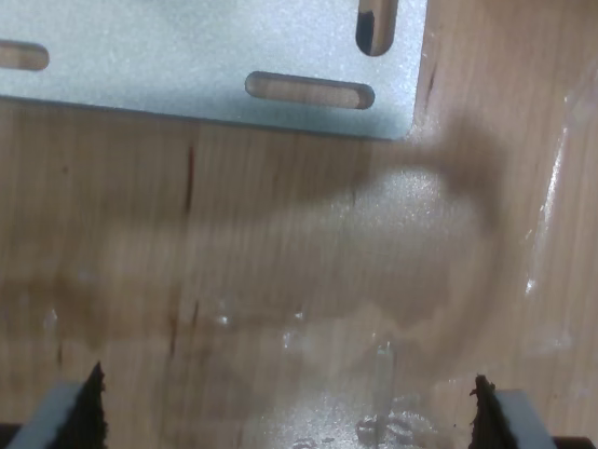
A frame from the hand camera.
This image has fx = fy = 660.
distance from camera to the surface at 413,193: 6.6 inches
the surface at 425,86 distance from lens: 6.5 inches
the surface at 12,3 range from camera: 5.9 inches
